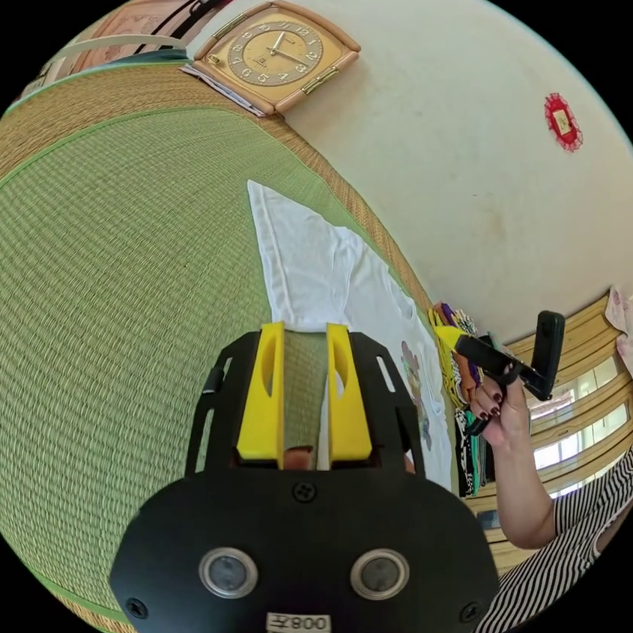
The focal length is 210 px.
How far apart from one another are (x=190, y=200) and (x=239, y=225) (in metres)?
0.063

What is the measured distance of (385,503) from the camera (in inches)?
1.58

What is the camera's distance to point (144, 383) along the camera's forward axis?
0.104 metres

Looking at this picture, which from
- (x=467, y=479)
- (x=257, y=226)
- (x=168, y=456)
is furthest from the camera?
(x=467, y=479)

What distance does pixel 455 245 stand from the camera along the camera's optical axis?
2.681ft

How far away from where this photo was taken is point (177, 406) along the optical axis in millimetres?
114

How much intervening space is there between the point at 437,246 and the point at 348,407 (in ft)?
3.298

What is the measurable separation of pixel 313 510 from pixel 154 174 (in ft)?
0.956

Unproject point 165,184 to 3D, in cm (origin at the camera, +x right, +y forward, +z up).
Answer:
(-15.6, 16.3, 14.4)

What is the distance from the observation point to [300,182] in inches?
15.44

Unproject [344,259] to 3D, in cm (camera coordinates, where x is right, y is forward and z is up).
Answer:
(5.3, 38.1, 10.5)

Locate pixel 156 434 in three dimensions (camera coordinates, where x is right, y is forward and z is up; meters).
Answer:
(-0.101, 0.095, -0.073)

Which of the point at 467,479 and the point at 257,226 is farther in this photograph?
the point at 467,479

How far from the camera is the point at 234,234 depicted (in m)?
0.212

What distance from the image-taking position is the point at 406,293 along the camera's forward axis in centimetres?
68.5

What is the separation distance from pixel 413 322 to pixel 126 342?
0.661 metres

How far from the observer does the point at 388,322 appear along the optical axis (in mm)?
435

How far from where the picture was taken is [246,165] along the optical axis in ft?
0.931

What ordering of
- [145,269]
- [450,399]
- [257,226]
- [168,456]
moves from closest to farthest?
[168,456] → [145,269] → [257,226] → [450,399]

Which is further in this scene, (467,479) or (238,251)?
(467,479)

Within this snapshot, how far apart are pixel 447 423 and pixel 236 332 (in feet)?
2.583

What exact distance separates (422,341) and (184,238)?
68.0cm

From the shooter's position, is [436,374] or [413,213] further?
[413,213]
